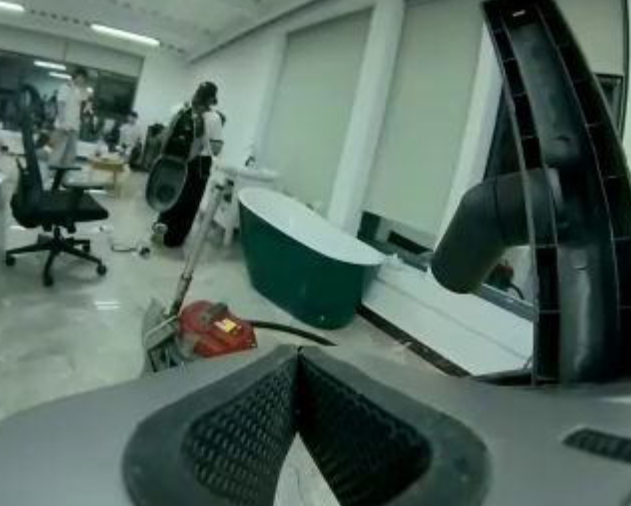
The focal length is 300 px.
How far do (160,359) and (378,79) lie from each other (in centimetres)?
227.4

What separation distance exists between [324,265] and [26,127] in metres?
1.896

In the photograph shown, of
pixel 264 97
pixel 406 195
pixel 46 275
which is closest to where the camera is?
pixel 46 275

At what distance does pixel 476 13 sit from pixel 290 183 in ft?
7.403

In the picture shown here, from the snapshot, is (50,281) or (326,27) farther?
(326,27)

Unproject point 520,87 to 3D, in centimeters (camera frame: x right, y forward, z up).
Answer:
(12.4, 14.3, 9.2)

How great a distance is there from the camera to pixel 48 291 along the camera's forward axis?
1377 mm

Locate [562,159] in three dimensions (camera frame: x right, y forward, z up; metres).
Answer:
(0.126, 0.126, 0.042)

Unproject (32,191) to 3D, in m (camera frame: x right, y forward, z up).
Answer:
(-1.574, 1.260, 0.279)

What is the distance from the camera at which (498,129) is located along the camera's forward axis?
164.4 cm

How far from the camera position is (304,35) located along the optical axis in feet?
9.445

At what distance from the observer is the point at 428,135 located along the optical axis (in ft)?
6.487

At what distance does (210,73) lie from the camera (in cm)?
435.5

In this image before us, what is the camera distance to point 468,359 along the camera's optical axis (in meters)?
1.716

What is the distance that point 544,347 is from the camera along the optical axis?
0.388 ft

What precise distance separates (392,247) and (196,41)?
472.1 centimetres

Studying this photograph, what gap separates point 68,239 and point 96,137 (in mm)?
4100

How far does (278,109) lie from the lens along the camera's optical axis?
10.578 ft

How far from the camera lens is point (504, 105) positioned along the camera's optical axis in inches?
62.52

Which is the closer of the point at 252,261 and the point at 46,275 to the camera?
the point at 46,275

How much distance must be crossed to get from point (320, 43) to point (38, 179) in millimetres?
2854

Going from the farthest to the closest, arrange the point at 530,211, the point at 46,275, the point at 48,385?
the point at 46,275
the point at 48,385
the point at 530,211

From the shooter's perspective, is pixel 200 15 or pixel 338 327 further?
pixel 200 15
